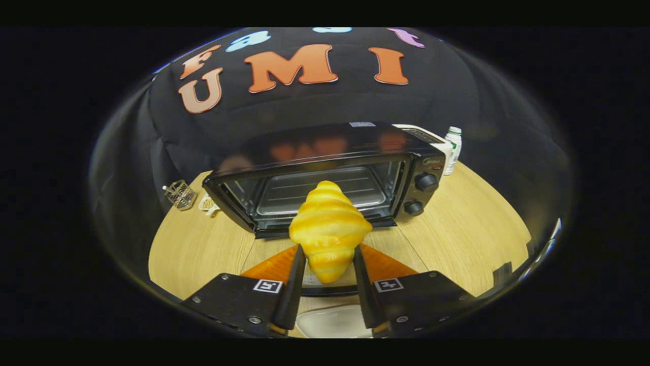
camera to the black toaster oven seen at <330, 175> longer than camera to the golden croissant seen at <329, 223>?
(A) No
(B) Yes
(B) Yes
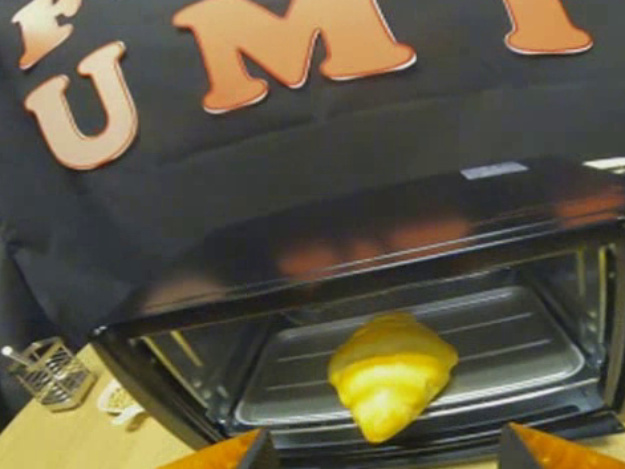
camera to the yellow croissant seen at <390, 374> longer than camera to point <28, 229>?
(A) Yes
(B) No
(B) No
